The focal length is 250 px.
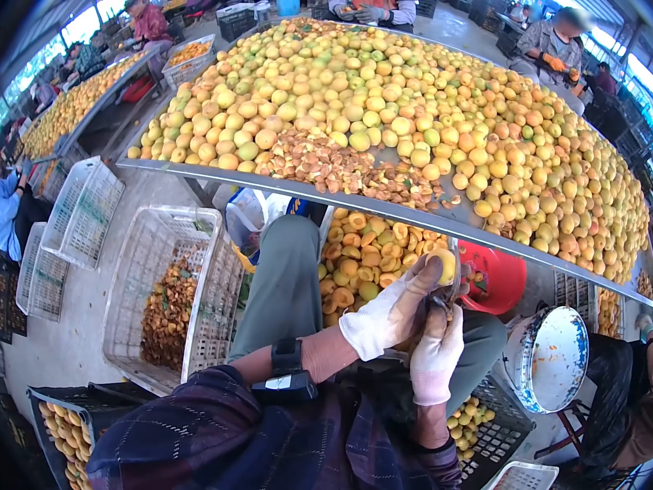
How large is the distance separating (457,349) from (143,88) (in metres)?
2.430

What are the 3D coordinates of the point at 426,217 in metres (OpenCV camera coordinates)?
(0.182, -0.051, 0.431)

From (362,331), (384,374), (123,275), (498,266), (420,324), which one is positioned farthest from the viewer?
(498,266)

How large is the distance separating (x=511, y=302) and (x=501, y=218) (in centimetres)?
39.9

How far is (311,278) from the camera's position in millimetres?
461

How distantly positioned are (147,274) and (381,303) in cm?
84.2

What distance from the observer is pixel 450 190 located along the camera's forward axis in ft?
1.742

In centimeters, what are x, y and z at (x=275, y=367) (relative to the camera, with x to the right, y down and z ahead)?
(-6.1, 14.3, 26.4)

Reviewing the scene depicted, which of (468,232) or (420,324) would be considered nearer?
(420,324)

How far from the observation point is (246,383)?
0.251m

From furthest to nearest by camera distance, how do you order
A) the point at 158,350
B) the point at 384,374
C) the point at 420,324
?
the point at 158,350 > the point at 384,374 > the point at 420,324

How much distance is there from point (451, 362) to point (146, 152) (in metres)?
0.834

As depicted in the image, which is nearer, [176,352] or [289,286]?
[289,286]

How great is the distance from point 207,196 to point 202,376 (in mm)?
774

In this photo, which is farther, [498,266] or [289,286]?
[498,266]

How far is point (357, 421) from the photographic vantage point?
0.755 feet

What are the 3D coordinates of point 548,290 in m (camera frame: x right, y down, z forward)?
(1.016, 0.204, 0.796)

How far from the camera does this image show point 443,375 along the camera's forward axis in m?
0.240

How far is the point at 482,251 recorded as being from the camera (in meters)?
0.876

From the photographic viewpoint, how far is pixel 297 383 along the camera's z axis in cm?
22.9

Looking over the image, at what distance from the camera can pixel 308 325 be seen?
0.464 meters

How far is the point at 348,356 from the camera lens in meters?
0.277

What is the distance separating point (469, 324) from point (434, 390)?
21.4 centimetres
